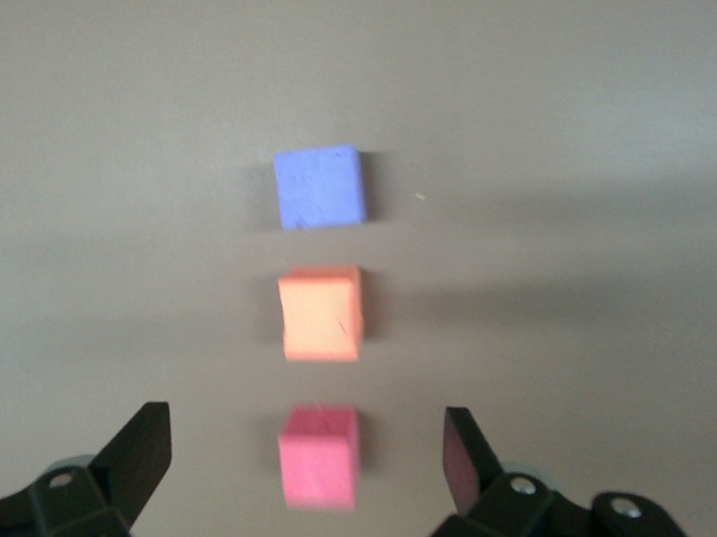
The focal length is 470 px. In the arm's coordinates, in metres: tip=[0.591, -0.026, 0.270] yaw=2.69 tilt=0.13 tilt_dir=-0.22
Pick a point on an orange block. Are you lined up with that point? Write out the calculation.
Orange block: pixel (320, 313)
Where the gripper would land: (357, 302)
Gap right in the picture ≈ -0.028 m
Gap up in the picture ≈ -0.006 m
Picture right, in the arm's axes = (cos(yaw), sin(yaw)) = (cos(2.69), sin(2.69)) = (-0.900, 0.436)
Picture up, in the arm's axes = (-sin(yaw), cos(yaw)) = (-0.436, -0.900)
Move = gap right · picture right + gap up · picture up = -0.028 · (-0.900, 0.436) + (-0.006) · (-0.436, -0.900) = (0.028, -0.007) m
New position = tip + move = (0.591, -0.026) + (0.028, -0.007) = (0.619, -0.033) m
Length of the move = √(0.028² + (-0.007)²) = 0.029 m
Lined up (within 0.02 m)? 0.029 ≥ 0.02, so no
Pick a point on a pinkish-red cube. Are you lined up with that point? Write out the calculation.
Pinkish-red cube: pixel (320, 454)
Where the gripper would land: (357, 302)
Gap right in the picture ≈ -0.032 m
Gap up in the picture ≈ -0.130 m
Picture right, in the arm's axes = (cos(yaw), sin(yaw)) = (cos(2.69), sin(2.69)) = (-0.900, 0.436)
Picture up, in the arm's axes = (-sin(yaw), cos(yaw)) = (-0.436, -0.900)
Move = gap right · picture right + gap up · picture up = -0.032 · (-0.900, 0.436) + (-0.130) · (-0.436, -0.900) = (0.085, 0.103) m
New position = tip + move = (0.591, -0.026) + (0.085, 0.103) = (0.676, 0.077) m
Length of the move = √(0.085² + 0.103²) = 0.134 m
Lined up (within 0.02 m)? 0.134 ≥ 0.02, so no
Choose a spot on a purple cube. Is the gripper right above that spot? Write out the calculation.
Purple cube: pixel (320, 187)
Where the gripper would land: (357, 302)
Gap right in the picture ≈ -0.026 m
Gap up in the picture ≈ 0.092 m
Picture right, in the arm's axes = (cos(yaw), sin(yaw)) = (cos(2.69), sin(2.69)) = (-0.900, 0.436)
Picture up, in the arm's axes = (-sin(yaw), cos(yaw)) = (-0.436, -0.900)
Move = gap right · picture right + gap up · picture up = -0.026 · (-0.900, 0.436) + 0.092 · (-0.436, -0.900) = (-0.017, -0.094) m
New position = tip + move = (0.591, -0.026) + (-0.017, -0.094) = (0.574, -0.120) m
Length of the move = √((-0.017)² + (-0.094)²) = 0.096 m
Lined up (within 0.02 m)? 0.096 ≥ 0.02, so no
